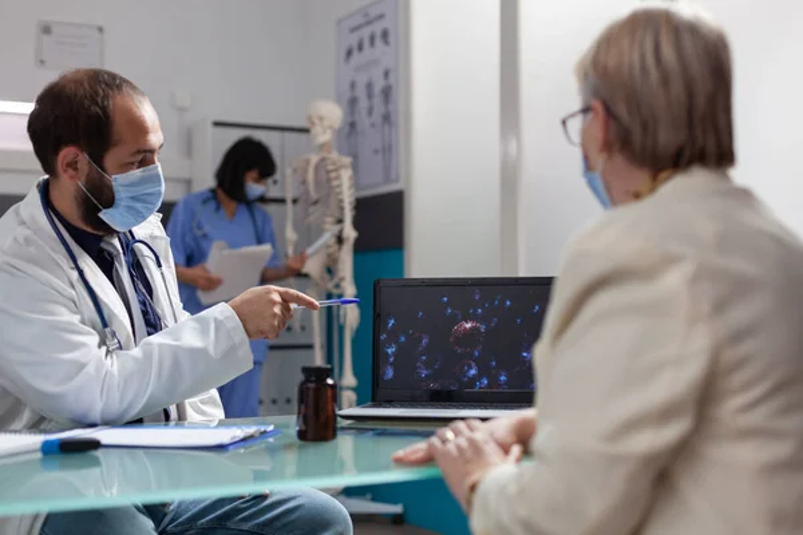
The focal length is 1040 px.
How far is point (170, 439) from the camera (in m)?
1.491
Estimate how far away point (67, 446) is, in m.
1.414
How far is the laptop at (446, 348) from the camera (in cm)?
176.4
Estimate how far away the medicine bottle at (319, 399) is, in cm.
150.3
